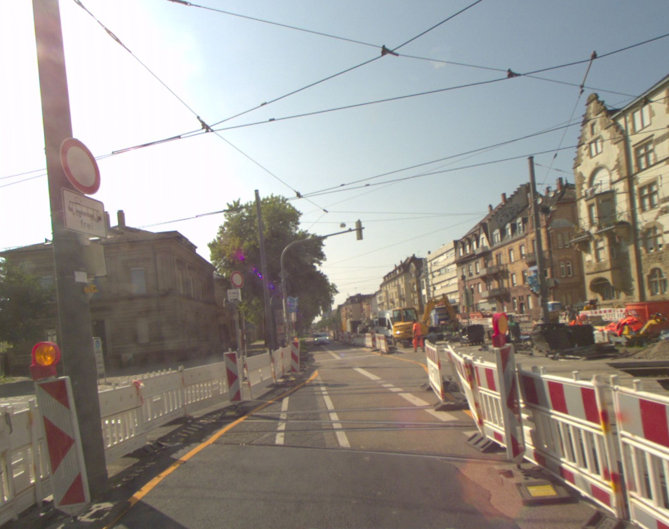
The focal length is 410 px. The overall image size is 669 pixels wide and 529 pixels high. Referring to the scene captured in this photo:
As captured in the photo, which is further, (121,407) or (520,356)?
(520,356)

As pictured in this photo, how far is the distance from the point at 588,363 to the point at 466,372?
26.5ft

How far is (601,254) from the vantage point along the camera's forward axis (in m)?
41.2

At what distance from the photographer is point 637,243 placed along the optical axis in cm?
3839

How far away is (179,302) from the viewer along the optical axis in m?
32.0

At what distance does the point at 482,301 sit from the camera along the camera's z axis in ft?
228

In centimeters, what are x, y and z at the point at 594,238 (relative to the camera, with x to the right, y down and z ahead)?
(2523, -221, 4194)

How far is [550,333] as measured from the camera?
14.3 meters

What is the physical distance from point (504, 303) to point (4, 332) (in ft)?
181

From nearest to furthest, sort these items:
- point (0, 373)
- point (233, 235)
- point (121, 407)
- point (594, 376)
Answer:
point (121, 407) → point (594, 376) → point (0, 373) → point (233, 235)

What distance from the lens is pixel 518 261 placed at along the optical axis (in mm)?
58194

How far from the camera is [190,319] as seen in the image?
3452 cm

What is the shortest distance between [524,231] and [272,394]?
53.6 meters

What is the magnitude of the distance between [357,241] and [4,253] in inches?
1133

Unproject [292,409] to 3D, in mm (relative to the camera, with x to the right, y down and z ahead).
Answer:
(-950, 3199, 8584)

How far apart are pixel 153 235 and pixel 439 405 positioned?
3071cm

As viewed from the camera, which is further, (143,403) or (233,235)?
(233,235)

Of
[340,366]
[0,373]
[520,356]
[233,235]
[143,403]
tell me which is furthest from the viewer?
[233,235]

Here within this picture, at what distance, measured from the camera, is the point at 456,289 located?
80.5 metres

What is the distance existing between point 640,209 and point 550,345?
3169 cm

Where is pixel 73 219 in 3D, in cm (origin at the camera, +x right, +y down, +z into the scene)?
(-279, -47, 431)

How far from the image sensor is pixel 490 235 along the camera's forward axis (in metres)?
66.0

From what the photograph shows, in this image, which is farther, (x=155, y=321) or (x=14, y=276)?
(x=155, y=321)
